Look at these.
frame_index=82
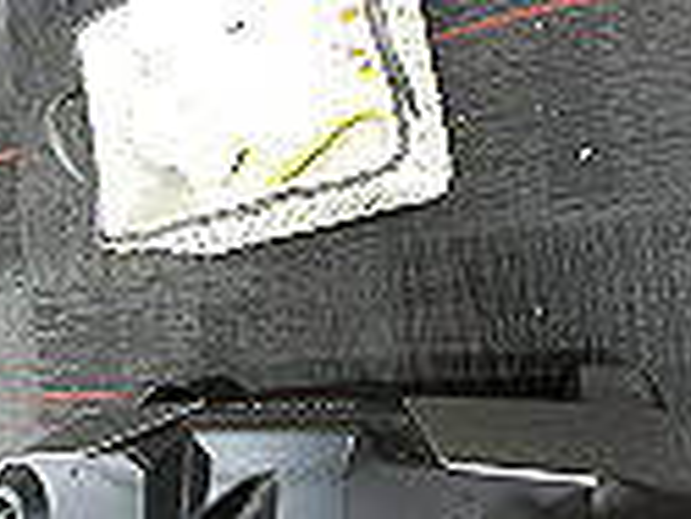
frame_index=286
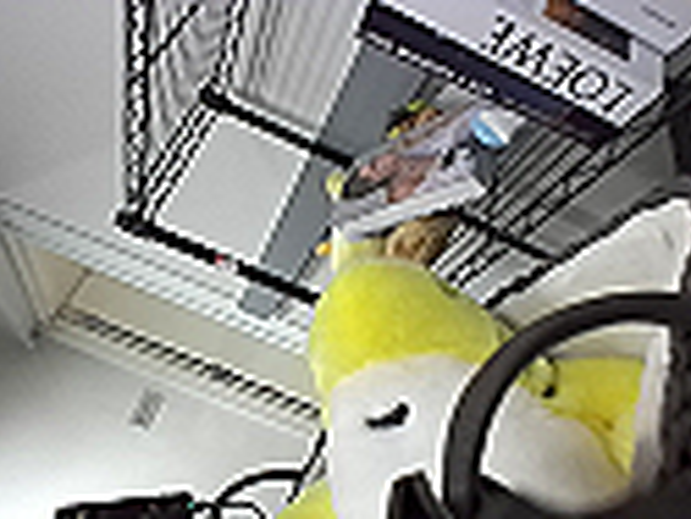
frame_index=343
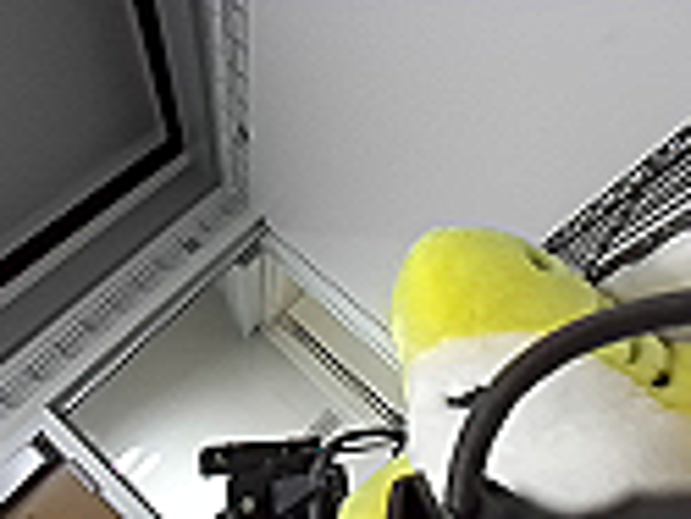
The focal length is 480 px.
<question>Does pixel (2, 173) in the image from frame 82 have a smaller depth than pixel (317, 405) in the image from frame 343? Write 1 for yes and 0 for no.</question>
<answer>1</answer>
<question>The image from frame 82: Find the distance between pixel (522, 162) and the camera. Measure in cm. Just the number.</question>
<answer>54.5</answer>
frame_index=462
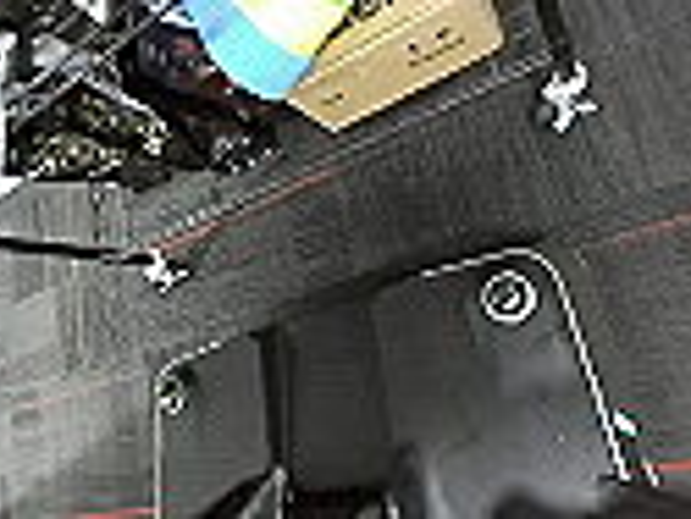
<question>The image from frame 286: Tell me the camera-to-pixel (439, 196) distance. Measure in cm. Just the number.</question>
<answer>62.1</answer>
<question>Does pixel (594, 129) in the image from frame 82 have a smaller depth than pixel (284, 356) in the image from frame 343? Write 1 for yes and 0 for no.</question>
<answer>1</answer>
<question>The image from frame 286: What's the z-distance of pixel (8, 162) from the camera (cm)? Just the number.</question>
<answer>145.3</answer>
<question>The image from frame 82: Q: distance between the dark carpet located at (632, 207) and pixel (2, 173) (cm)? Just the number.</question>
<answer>104.4</answer>
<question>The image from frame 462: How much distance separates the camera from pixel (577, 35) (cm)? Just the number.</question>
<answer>77.0</answer>
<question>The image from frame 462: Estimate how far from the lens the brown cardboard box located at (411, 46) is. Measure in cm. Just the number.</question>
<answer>58.1</answer>
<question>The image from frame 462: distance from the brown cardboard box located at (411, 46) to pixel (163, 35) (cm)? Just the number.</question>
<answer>29.6</answer>
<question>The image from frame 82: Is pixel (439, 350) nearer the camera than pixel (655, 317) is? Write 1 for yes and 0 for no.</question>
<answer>0</answer>
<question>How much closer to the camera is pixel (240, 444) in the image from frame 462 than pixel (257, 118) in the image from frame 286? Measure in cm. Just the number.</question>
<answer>27.9</answer>
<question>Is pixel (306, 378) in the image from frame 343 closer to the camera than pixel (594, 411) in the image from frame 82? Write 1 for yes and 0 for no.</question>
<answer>0</answer>
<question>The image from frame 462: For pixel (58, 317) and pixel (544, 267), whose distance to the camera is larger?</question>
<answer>pixel (58, 317)</answer>
